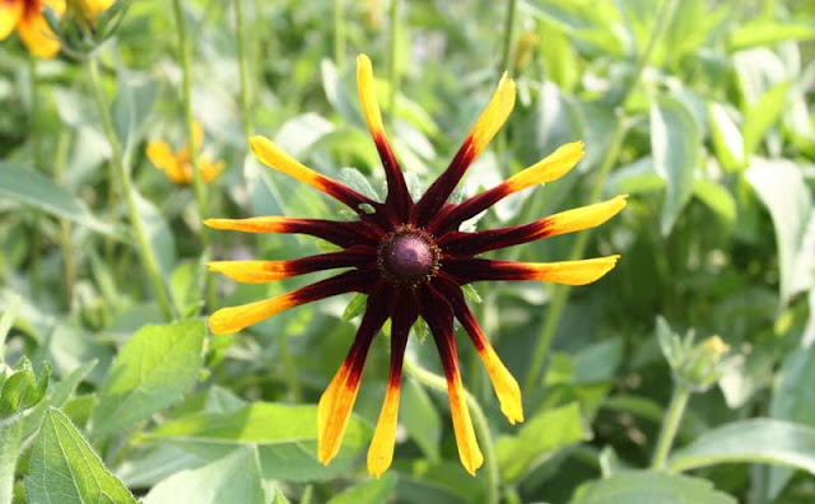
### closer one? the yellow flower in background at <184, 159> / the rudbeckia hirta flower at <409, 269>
rudbeckia hirta flower

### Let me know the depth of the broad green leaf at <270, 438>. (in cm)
39.8

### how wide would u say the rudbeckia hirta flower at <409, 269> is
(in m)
0.096

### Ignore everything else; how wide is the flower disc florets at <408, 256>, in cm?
1.4

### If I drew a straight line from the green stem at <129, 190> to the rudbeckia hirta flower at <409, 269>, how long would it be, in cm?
13.1

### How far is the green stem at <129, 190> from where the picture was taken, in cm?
44.9

